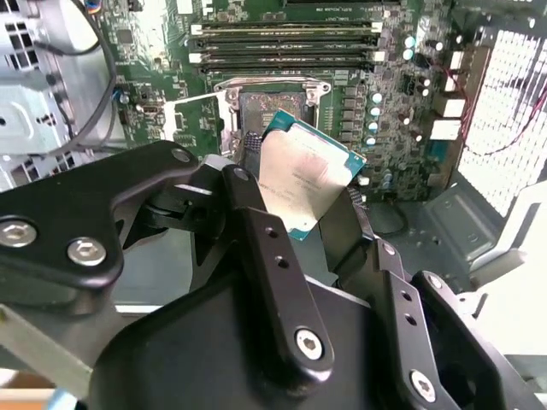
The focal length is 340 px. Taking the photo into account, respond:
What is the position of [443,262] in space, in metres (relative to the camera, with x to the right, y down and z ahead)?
(0.134, 0.047, 0.264)

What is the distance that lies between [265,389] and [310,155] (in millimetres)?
101

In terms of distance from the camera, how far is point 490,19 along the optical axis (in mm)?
240

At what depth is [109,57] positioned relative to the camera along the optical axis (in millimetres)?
278

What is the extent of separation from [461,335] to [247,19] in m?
0.266

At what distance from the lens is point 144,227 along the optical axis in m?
0.100

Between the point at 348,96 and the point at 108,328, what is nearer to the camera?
the point at 108,328

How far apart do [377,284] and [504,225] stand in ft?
0.534

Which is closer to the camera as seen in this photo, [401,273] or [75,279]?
[75,279]

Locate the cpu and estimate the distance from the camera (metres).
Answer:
(304, 174), 0.147 metres

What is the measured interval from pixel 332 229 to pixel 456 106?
0.202 meters

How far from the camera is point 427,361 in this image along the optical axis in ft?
0.241

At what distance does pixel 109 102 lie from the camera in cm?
32.0

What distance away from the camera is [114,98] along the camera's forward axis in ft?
1.003

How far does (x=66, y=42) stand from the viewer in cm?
29.4

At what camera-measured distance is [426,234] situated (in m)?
0.297

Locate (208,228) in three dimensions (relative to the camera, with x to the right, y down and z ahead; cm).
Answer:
(-2.0, 0.8, 10.9)

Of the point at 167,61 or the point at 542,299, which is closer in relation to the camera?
the point at 542,299
